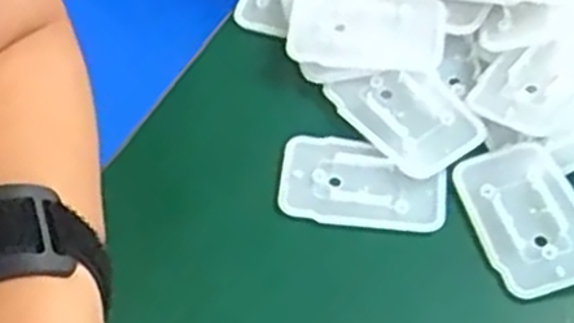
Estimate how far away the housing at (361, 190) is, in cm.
37.4
